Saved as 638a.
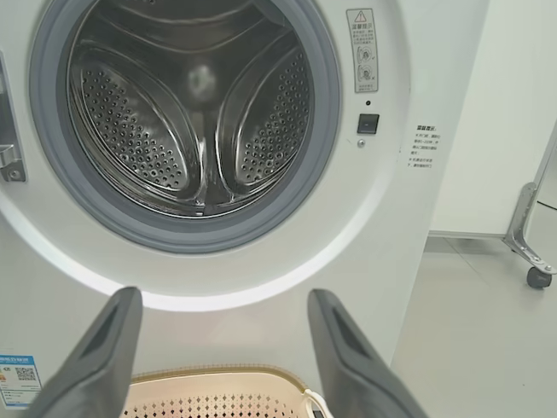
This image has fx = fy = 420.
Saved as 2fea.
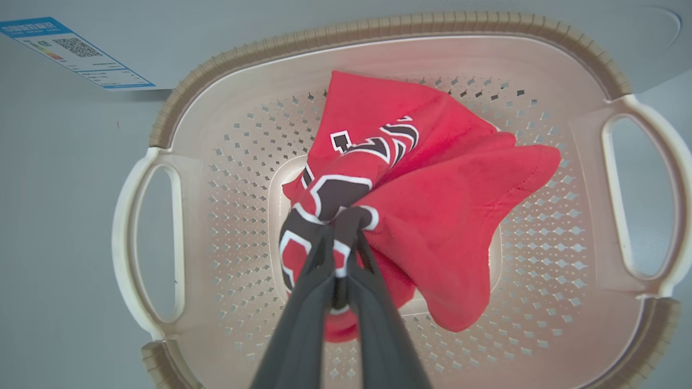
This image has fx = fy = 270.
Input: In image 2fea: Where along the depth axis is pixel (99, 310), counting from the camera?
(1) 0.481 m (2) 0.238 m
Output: 2
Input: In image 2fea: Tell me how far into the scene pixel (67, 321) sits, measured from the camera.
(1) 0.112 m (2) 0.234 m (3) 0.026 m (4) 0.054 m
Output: 2
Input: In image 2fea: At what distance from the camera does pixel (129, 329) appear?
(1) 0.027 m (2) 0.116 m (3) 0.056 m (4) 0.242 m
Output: 4
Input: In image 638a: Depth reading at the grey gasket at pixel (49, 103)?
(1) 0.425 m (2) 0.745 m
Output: 1
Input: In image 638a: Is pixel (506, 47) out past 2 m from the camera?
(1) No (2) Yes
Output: 1
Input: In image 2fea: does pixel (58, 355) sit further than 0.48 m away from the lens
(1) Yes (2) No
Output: 2
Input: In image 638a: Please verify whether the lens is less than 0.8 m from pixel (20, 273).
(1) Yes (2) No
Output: 1
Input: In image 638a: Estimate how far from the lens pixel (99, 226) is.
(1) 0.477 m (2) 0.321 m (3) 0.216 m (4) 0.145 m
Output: 1
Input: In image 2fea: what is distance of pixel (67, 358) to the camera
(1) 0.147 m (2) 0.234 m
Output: 2
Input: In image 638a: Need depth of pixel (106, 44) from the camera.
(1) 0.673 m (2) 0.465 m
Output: 2
